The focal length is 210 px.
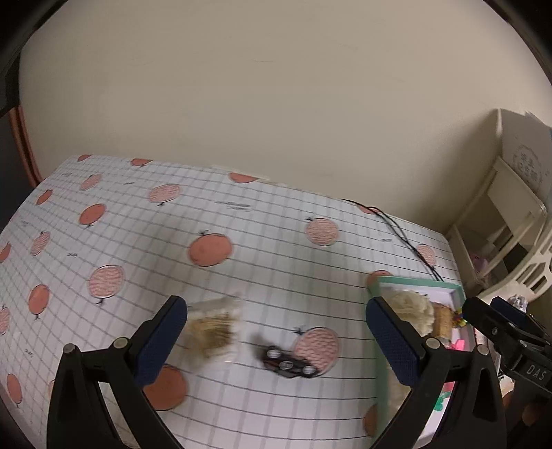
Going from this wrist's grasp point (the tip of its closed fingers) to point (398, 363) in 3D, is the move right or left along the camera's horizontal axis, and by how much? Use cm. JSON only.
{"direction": "right", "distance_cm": 5.3}

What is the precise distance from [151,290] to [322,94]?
0.464 meters

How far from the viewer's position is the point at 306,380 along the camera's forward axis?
0.213m

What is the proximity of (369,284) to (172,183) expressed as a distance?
0.429m

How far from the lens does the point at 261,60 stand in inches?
12.49

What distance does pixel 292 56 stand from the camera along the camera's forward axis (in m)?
0.303

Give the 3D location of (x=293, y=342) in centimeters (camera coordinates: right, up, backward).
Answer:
(2.4, -13.2, -24.4)

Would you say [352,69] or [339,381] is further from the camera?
[352,69]

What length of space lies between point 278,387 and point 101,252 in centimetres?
33.8

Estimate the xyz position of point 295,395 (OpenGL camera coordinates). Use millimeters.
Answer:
(24, -186, -198)

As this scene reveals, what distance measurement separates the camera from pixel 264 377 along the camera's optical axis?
209mm

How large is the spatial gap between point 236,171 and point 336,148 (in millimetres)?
255

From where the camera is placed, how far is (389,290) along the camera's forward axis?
1.014ft

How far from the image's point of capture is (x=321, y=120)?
396 millimetres

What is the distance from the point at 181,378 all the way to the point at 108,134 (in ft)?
2.347

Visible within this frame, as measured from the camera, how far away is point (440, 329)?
0.802 ft

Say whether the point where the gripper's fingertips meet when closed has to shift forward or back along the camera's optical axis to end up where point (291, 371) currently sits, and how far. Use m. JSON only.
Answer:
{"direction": "forward", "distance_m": 0.066}

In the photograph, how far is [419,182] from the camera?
17.35 inches

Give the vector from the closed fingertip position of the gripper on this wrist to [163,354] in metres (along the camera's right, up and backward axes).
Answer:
(-0.049, -0.017, 0.057)

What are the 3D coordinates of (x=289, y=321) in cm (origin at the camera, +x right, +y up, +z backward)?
(1.9, -10.9, -26.3)

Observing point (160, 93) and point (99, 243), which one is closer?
point (99, 243)

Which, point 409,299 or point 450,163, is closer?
point 409,299

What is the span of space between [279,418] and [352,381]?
0.103 m

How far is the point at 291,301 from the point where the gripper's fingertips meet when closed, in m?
0.162

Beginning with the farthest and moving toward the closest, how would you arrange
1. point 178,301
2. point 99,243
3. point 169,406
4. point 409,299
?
point 99,243, point 409,299, point 169,406, point 178,301

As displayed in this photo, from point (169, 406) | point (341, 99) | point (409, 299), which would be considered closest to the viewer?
point (169, 406)

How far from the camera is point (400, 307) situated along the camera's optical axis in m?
0.254
